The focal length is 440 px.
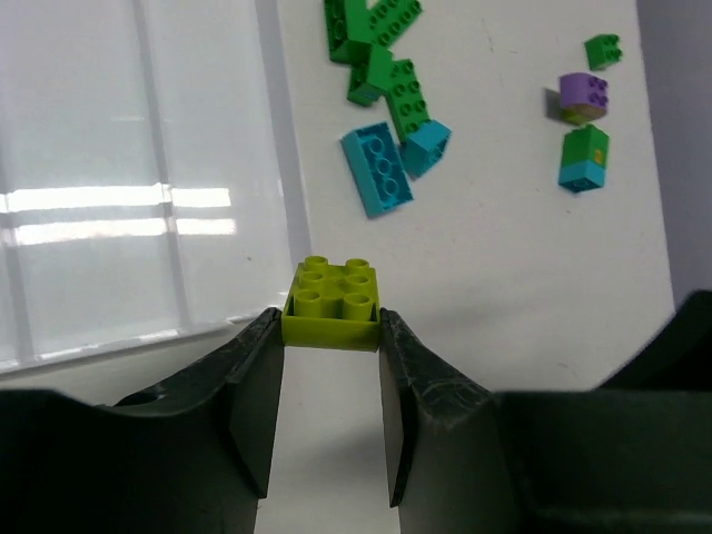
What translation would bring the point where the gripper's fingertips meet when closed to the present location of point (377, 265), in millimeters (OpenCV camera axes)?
(29, -21, 196)

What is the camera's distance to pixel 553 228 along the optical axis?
45.0 centimetres

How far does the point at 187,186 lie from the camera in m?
0.277

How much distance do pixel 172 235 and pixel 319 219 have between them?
10.4cm

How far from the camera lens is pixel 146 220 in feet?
0.869

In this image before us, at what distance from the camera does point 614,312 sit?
495mm

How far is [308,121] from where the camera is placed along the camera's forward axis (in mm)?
323

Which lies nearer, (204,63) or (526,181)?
(204,63)

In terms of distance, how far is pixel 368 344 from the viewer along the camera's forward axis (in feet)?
0.467

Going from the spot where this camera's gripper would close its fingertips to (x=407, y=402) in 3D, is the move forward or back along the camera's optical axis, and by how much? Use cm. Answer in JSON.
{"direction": "back", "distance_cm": 7.2}

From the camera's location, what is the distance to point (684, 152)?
56.9 cm

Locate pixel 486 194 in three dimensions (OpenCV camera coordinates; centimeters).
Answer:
(13.0, -7.2, 40.7)

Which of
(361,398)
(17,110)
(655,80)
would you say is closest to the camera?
(17,110)

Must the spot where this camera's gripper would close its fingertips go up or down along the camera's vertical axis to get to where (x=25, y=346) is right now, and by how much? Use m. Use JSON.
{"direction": "down", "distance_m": 0.024}

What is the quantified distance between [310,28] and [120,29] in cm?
13.3

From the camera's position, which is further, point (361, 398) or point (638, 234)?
point (638, 234)

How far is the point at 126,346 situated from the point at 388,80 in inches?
10.01

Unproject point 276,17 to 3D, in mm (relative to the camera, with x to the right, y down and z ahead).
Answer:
(-51, -183, 311)

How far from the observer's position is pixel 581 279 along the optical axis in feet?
1.538

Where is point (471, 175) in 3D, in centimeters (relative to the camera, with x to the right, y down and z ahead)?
(11.3, -8.8, 39.9)

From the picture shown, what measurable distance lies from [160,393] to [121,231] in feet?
0.694

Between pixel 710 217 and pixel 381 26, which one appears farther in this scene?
pixel 710 217

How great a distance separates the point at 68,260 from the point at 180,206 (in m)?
0.070

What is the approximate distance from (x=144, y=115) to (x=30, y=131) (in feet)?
0.198

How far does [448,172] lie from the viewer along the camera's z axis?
1.266 ft

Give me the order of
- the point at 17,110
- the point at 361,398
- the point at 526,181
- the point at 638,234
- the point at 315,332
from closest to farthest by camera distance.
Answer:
the point at 315,332 < the point at 17,110 < the point at 361,398 < the point at 526,181 < the point at 638,234

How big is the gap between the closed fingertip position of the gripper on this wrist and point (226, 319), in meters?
0.155
